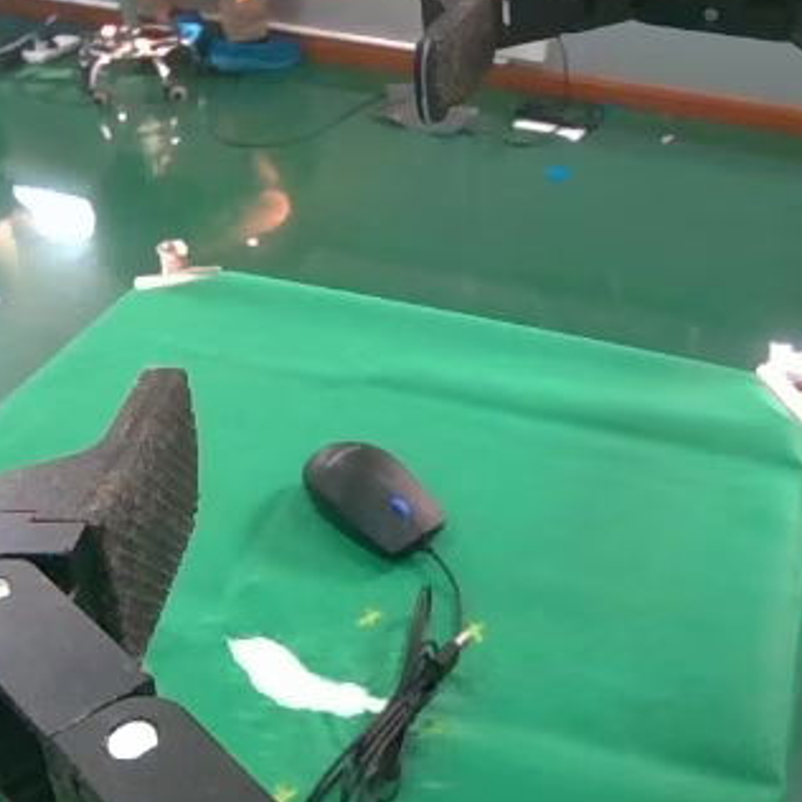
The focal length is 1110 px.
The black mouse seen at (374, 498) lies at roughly 71.9 centimetres from the camera.
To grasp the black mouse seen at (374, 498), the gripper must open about 5.9 centimetres.
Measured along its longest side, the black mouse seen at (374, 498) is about 9.5 centimetres.
